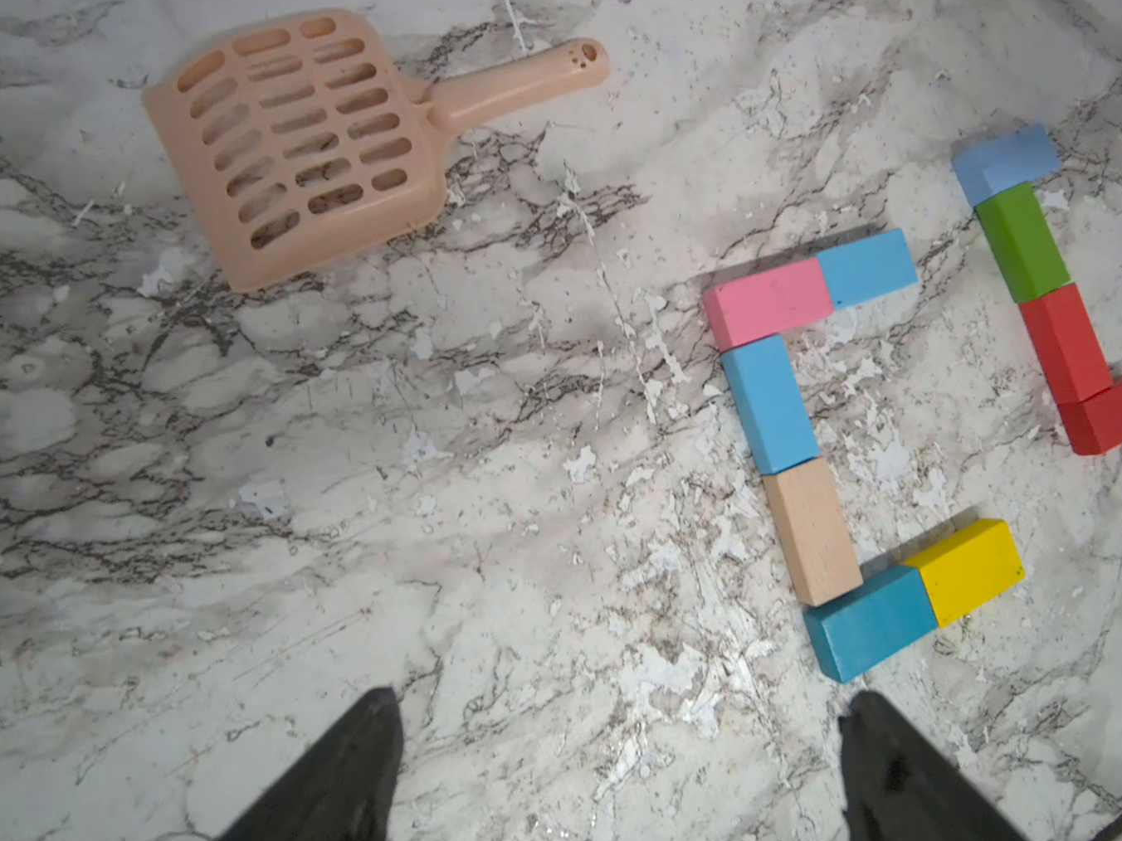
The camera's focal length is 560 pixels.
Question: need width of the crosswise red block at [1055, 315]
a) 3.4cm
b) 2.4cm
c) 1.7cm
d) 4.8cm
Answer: a

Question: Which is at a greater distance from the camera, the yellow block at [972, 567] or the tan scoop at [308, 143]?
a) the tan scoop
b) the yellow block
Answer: b

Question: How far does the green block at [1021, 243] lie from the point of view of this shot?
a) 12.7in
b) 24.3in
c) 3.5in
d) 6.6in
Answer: a

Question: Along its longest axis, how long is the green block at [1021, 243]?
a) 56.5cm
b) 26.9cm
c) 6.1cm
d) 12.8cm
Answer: c

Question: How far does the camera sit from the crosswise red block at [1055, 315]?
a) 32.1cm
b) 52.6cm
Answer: a

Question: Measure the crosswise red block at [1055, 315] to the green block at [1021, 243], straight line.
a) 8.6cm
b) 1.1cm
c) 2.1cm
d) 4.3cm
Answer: d

